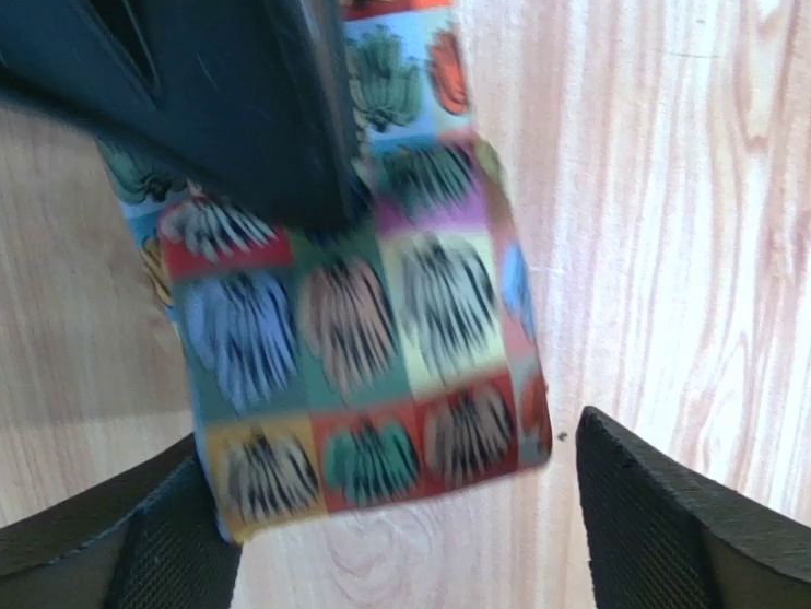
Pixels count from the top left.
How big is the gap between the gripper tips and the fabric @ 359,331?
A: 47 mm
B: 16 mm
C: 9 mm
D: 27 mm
A: 47 mm
